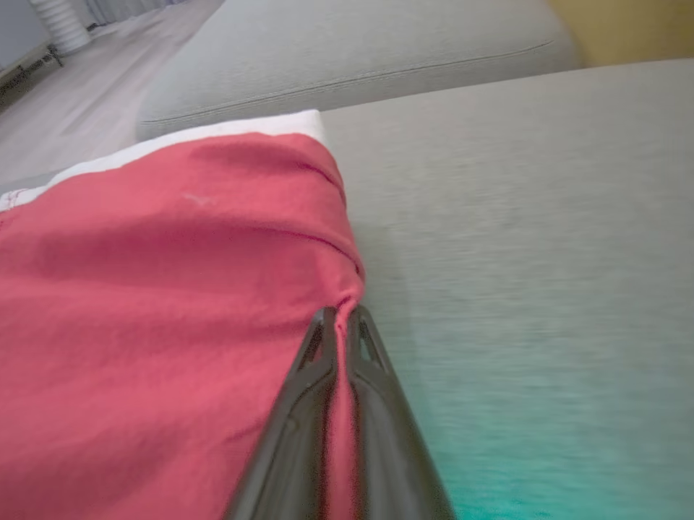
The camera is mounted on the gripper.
Find the depth of the spot at (x=4, y=393). Use centimeters. Answer: 10.8 centimeters.
What depth does the camera see the spot at (x=525, y=204) at, in centimeters? Answer: 15.7 centimeters.
The spot at (x=656, y=396) further away than the spot at (x=525, y=66)? Return a boolean. Answer: False
8 centimeters — is the spot at (x=157, y=344) closer than that to the camera? Return a boolean. Answer: False
